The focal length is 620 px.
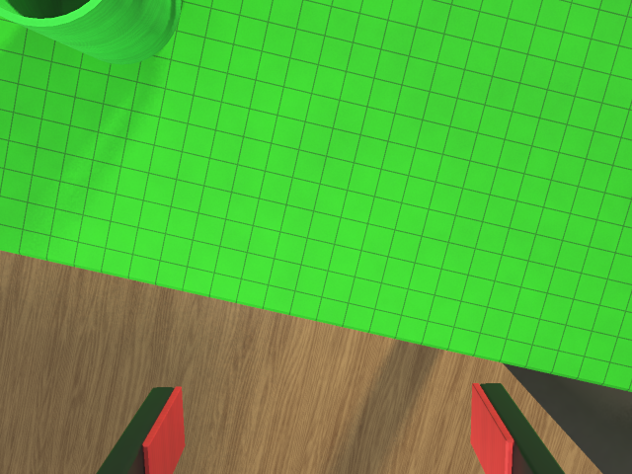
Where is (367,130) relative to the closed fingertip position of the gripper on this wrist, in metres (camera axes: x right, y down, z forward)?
(0.027, -0.102, 0.204)

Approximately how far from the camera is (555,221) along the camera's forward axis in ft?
1.174

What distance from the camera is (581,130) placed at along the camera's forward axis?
1.151 feet

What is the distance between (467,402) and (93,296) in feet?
2.652

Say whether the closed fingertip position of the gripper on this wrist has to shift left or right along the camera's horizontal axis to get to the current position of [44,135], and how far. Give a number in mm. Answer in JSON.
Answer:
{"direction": "left", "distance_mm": 156}

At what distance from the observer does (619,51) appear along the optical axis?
0.345 m

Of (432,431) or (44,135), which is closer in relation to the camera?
(44,135)

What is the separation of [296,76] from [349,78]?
29 mm

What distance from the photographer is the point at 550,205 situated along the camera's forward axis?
1.170 feet

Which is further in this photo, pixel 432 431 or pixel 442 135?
pixel 432 431

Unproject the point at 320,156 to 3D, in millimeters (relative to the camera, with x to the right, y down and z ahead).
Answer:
(3, -46, 352)

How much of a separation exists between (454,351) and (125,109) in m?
0.237

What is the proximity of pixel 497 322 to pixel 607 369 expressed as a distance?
0.241 feet

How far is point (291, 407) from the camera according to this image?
4.266 feet

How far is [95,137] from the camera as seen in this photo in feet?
1.147

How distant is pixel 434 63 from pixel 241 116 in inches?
4.40

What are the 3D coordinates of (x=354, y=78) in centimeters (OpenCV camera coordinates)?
(2.1, -8.9, 34.6)

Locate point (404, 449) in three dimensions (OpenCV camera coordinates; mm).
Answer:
(188, 453, 1315)

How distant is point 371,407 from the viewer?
1301 millimetres

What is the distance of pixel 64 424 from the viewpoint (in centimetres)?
130.2

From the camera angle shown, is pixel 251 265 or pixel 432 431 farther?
pixel 432 431

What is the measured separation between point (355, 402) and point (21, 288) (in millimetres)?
727

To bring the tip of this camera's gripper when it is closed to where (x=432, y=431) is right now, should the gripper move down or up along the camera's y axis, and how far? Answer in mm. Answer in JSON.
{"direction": "down", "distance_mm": 369}

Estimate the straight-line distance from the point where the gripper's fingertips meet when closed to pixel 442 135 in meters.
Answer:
0.238

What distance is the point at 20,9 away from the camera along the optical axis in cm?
27.4
